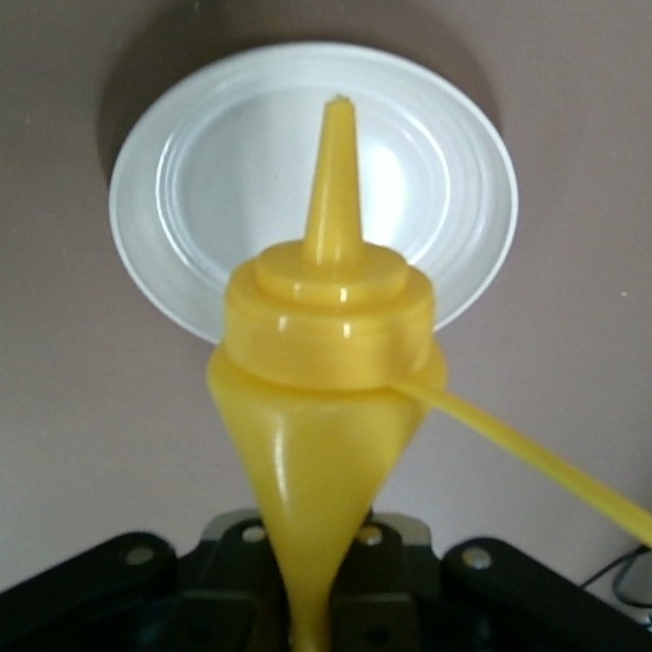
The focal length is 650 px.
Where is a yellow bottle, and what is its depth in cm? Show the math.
Location: (327, 310)
Edge pixels: (225, 332), (421, 419)
Apparent size = √((421 - 225)² + (419 - 332)²) = 214 px
Real size ≈ 3.7 cm
Distance from the camera = focal length · real size / apparent size = 650 · 3.7 / 214 = 11.2 cm
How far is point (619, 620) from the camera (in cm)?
9.5
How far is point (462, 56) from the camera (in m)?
0.296
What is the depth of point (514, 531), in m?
0.637
